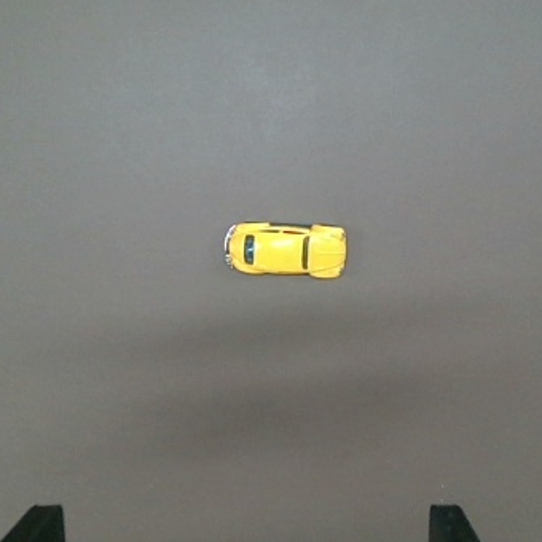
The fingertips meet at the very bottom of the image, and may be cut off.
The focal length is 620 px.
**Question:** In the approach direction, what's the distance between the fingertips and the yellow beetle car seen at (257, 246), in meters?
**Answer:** About 0.388 m along the axis.

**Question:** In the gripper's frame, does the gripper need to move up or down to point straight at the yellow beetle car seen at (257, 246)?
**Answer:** Shift up.

